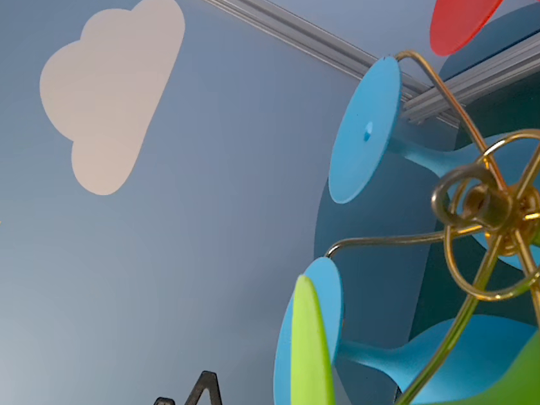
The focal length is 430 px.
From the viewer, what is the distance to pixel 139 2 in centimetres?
72.8

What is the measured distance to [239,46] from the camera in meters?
0.76

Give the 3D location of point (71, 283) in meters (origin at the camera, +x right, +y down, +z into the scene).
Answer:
(-0.292, 0.114, 0.696)

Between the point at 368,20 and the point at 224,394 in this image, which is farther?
the point at 224,394

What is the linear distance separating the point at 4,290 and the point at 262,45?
534 millimetres

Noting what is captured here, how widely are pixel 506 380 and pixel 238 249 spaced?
0.64 metres

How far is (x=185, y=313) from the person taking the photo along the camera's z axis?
28.71 inches

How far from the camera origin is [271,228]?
76.3 centimetres

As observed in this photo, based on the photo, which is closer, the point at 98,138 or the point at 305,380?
the point at 305,380

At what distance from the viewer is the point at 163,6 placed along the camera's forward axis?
736 mm

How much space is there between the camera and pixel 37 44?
2.283ft

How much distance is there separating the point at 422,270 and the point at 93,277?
1.897 feet

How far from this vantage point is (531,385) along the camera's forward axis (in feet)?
0.38

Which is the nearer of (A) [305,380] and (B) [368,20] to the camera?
(A) [305,380]

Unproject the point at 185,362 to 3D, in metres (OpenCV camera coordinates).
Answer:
(-0.133, 0.242, 0.726)

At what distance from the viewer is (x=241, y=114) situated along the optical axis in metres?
0.76

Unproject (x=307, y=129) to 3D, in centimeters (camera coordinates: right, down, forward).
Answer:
(7.3, -12.4, 78.5)

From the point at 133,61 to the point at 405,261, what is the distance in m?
0.58

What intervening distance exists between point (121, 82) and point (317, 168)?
1.136ft

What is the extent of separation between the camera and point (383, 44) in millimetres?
740
